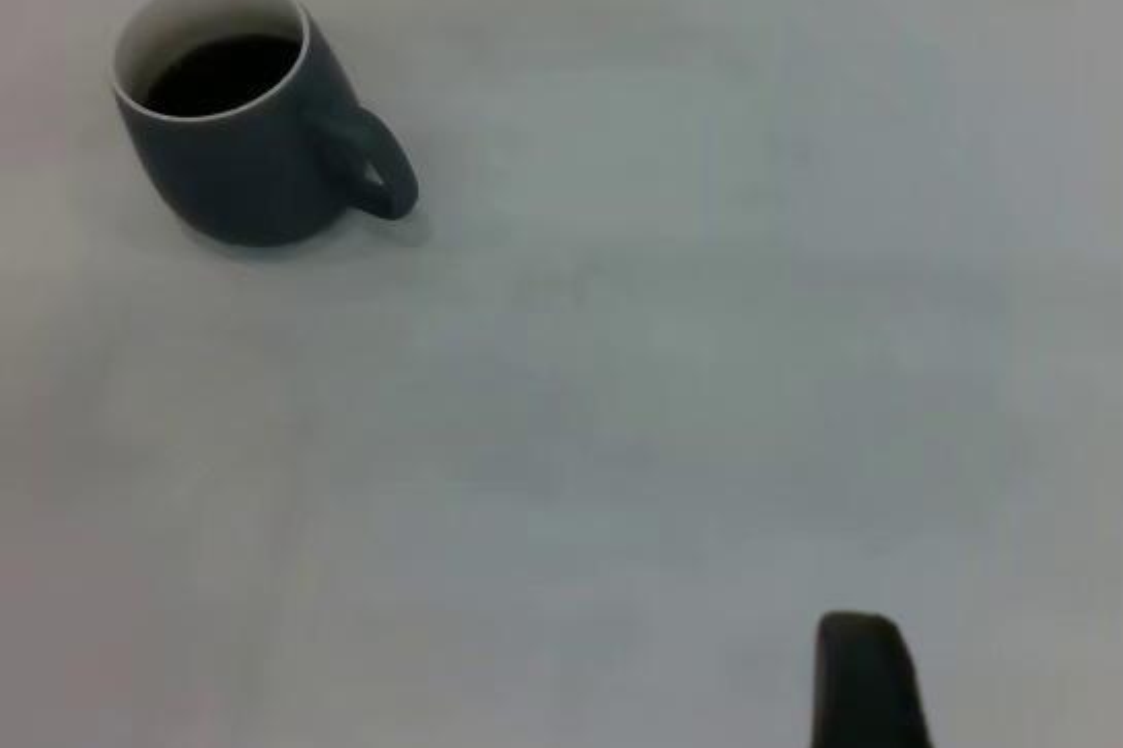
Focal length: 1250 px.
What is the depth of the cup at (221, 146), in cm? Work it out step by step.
True size ≈ 9.3 cm
Opposite edges: (157, 191), (340, 65)
Apparent size = sqrt((340 - 157)^2 + (191 - 65)^2) = 222 px
Distance from the camera = focal length * true size / apparent size = 1250 * 9.3 / 222 = 52.4 cm
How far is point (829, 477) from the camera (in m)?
0.507
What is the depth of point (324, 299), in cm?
54.9
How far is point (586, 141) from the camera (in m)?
0.591
